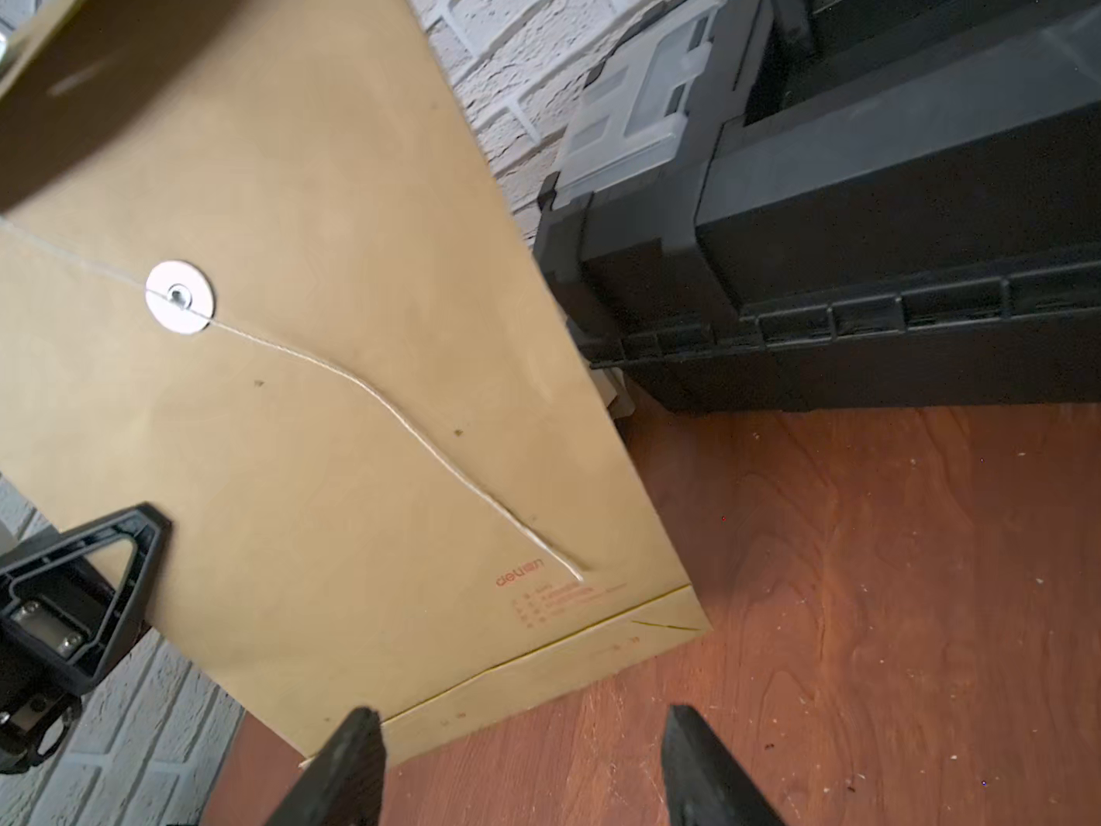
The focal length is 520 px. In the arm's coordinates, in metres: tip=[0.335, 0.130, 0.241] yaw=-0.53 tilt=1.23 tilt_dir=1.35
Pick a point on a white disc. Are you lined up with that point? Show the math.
White disc: at (177, 278)
Spot straight below the gripper: (862, 817)
Error right in the picture ≈ -0.099 m
Error up in the picture ≈ 0.135 m
Picture right, in the arm's axes = (cos(yaw), sin(yaw)) = (cos(-0.53), sin(-0.53)) = (0.863, -0.506)
Picture up, in the arm's axes = (-sin(yaw), cos(yaw)) = (0.506, 0.863)
Move = error right × picture right + error up × picture up = -0.099 × (0.863, -0.506) + 0.135 × (0.506, 0.863) = (-0.017, 0.167) m
Goal = tip + move = (0.335, 0.130) + (-0.017, 0.167) = (0.318, 0.297) m
Length of the move = √((-0.017)² + 0.167²) = 0.168 m
Lined up (within 0.02 m)? 0.168 ≥ 0.02, so no
